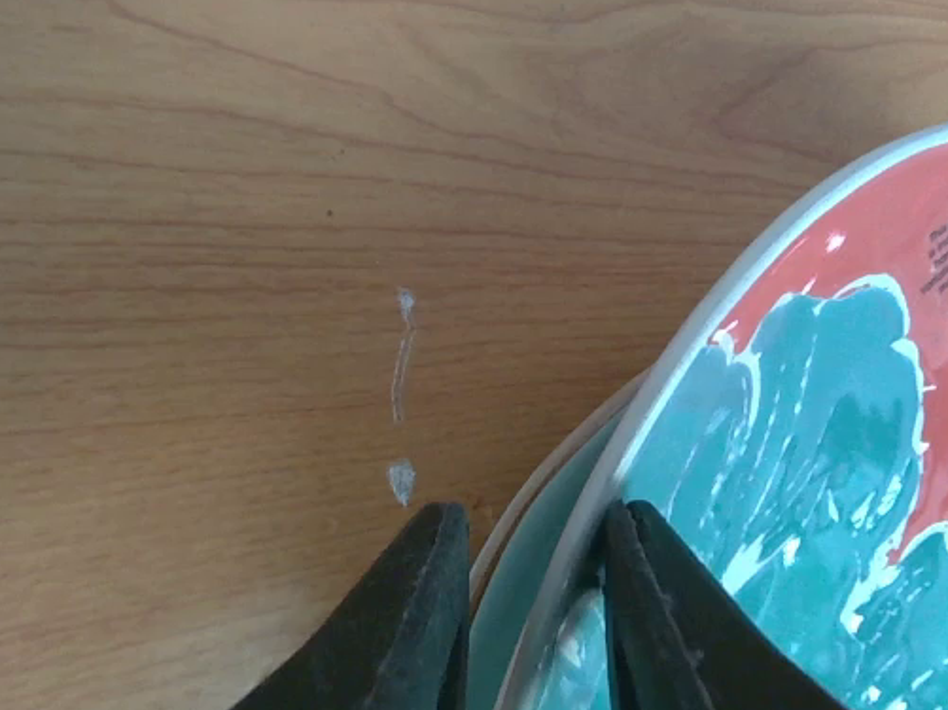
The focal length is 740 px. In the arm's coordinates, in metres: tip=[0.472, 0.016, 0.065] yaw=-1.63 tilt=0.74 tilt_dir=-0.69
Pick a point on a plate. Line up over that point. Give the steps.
Plate: pixel (880, 428)
Where the gripper would land: (534, 549)
Gap right in the image ≈ 0.076 m
Gap up in the image ≈ 0.012 m
Image right, in the arm's axes = (cos(yaw), sin(yaw)) = (cos(-1.63), sin(-1.63)) = (-0.059, -0.998)
Image up, in the arm's axes = (-sin(yaw), cos(yaw)) = (0.998, -0.059)
Move = gap right * image right + gap up * image up = 0.076 * (-0.059, -0.998) + 0.012 * (0.998, -0.059) = (0.007, -0.077) m
New position = tip + move = (0.472, 0.016) + (0.007, -0.077) = (0.479, -0.061) m
Length of the move = sqrt(0.007^2 + (-0.077)^2) = 0.077 m
Lined up already (within 0.02 m)? 0.077 >= 0.02, so no
